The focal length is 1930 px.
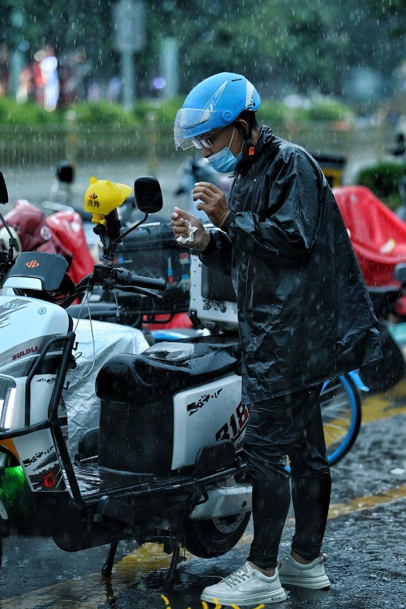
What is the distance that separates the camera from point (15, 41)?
56.4m

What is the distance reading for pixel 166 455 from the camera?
307 inches

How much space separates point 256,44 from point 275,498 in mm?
66310

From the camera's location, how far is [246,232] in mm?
6931

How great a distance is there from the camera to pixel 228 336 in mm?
8983

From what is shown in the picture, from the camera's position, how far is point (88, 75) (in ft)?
259

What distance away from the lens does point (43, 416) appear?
6.85 metres

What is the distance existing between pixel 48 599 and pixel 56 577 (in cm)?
51

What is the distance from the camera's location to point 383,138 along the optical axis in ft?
170

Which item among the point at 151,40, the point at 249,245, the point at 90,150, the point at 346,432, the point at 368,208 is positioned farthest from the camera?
the point at 151,40

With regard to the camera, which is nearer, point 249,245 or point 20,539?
point 249,245

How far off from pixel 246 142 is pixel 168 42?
213 ft

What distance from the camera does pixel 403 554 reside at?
28.5 feet

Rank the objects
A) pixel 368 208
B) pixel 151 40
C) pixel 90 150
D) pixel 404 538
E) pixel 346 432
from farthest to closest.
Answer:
pixel 151 40 → pixel 90 150 → pixel 368 208 → pixel 346 432 → pixel 404 538

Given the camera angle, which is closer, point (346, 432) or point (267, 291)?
point (267, 291)

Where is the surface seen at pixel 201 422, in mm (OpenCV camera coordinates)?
(-6, 486, 7903)

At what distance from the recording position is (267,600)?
7.55 m

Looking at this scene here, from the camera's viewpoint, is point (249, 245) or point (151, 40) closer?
point (249, 245)

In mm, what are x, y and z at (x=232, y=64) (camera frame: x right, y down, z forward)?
(1141, -9316, 74820)

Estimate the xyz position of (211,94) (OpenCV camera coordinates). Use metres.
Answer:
(0.03, -0.79, 7.28)

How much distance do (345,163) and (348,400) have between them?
31.8ft

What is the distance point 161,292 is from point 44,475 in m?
2.47

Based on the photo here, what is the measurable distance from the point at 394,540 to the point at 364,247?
5984mm
